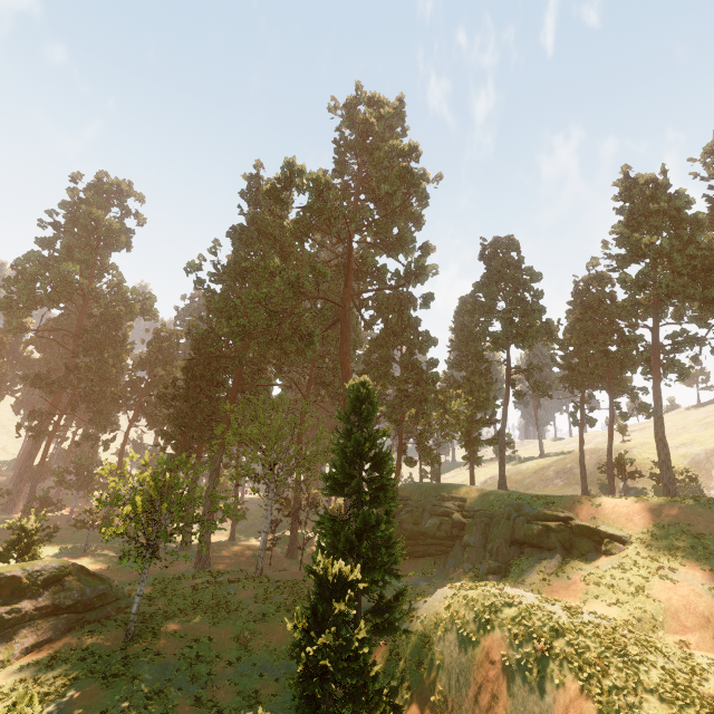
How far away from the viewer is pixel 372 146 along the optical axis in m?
40.1

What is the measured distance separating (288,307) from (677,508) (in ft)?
116

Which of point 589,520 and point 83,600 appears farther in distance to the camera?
point 589,520

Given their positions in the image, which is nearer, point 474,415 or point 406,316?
point 406,316

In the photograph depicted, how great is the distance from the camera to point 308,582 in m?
31.1

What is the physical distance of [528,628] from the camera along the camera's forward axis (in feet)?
52.8

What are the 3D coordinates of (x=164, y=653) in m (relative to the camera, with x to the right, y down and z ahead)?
(-10.30, 15.85, 19.11)

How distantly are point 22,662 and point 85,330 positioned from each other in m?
43.3

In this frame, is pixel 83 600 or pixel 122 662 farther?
pixel 83 600

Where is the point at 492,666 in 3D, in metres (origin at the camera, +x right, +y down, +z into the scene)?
(6.02, 13.75, 15.86)

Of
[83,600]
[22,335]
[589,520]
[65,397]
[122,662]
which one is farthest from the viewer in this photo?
[22,335]

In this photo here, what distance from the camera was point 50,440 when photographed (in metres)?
47.0

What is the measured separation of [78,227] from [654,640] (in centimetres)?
7482

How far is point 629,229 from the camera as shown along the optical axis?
3216 cm

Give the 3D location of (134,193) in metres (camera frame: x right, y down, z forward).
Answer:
(-38.96, -28.61, 62.50)

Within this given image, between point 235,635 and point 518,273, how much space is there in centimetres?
4093

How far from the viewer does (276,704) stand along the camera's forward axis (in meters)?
17.5

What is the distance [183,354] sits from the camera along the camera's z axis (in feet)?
239

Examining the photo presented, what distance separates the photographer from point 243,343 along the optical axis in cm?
3997

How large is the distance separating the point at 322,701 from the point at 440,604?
31.3ft

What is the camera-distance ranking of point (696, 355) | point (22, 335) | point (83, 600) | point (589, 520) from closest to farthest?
point (83, 600), point (589, 520), point (696, 355), point (22, 335)

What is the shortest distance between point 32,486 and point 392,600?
50.9m

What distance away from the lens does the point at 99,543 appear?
42875mm
